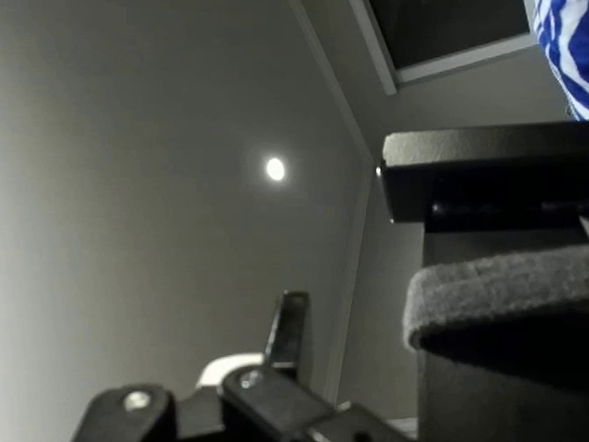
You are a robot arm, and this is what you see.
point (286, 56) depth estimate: 4.31 m
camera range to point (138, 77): 2.91 m
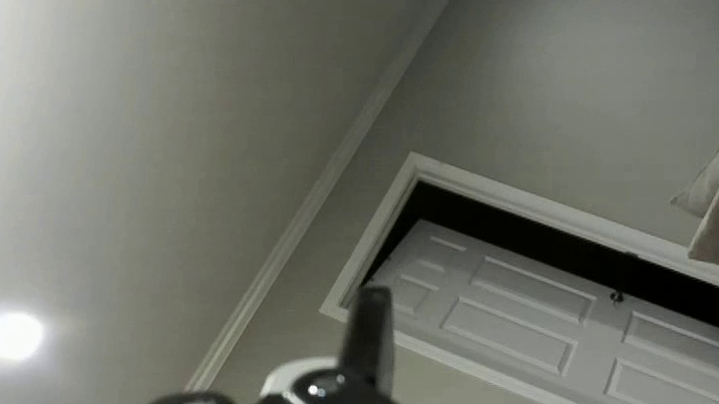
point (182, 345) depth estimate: 3.05 m
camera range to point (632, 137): 3.47 m
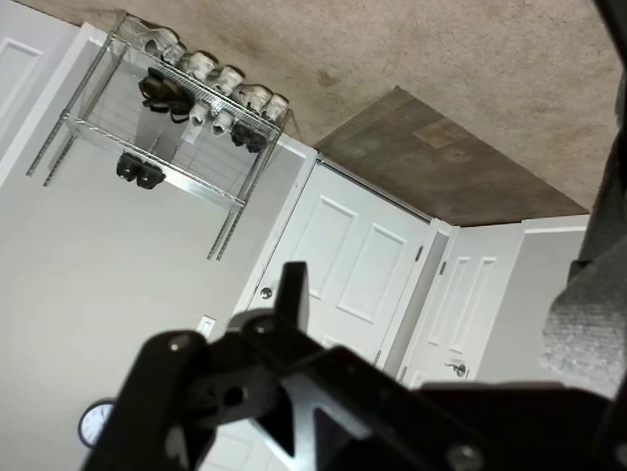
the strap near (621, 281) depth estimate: 0.13 m
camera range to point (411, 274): 2.96 m
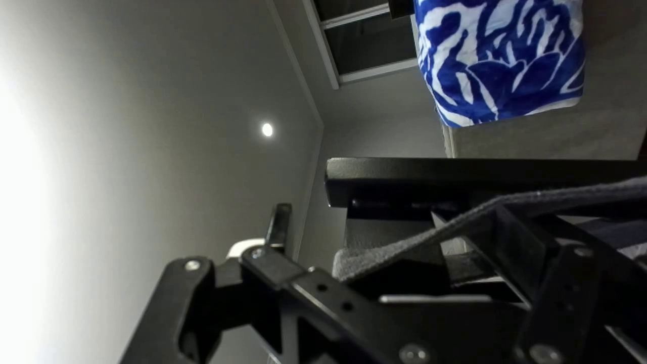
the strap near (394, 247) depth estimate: 0.19 m
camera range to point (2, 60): 1.57 m
